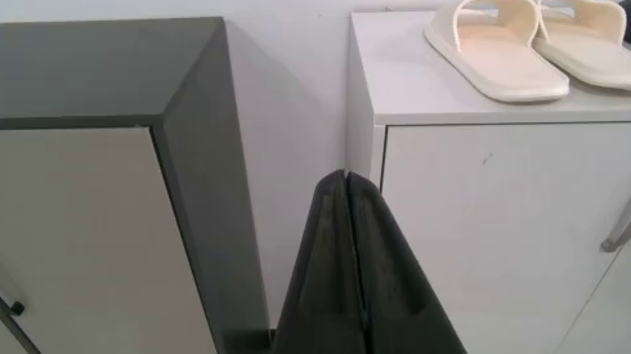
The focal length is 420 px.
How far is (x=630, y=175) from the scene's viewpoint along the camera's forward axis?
1.140 ft

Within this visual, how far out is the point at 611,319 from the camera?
1.501ft

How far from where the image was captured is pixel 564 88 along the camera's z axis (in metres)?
0.31

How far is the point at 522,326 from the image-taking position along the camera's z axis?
459 mm

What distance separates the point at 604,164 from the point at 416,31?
218 mm

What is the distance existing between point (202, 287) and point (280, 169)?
262mm

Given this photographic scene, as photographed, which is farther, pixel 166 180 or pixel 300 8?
pixel 300 8

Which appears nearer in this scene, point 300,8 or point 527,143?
point 527,143

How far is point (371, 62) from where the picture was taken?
374 mm

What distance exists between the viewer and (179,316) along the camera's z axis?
436 mm

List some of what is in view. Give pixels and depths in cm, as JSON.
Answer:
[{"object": "cabinet", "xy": [519, 236], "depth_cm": 37.9}]

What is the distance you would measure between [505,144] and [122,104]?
291mm

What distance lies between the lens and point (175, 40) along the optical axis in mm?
431

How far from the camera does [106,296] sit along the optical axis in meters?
0.42

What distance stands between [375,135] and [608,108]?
177 millimetres

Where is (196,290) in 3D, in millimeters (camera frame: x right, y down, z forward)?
(-119, 113, 411)

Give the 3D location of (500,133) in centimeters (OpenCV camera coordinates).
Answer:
(13.9, -3.3, 31.8)
